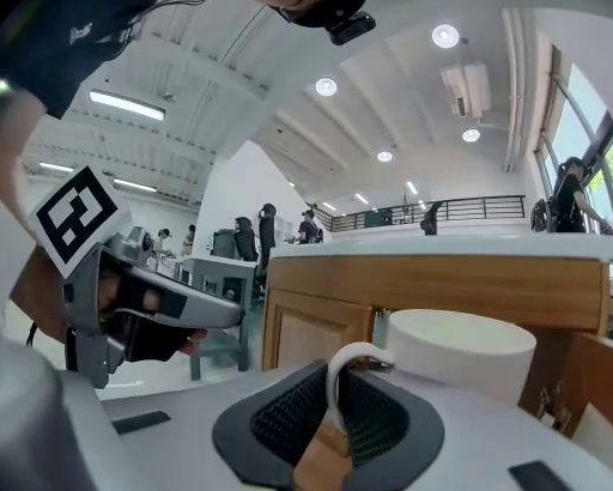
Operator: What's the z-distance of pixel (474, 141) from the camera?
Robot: about 415.7 centimeters
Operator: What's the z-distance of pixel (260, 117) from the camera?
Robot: about 210.7 centimeters
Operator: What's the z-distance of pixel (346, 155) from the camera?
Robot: about 732.5 centimeters
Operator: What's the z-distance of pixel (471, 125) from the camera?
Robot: about 371.2 centimeters
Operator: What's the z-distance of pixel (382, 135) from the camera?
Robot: about 588.5 centimeters
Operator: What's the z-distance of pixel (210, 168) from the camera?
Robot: about 345.1 centimeters
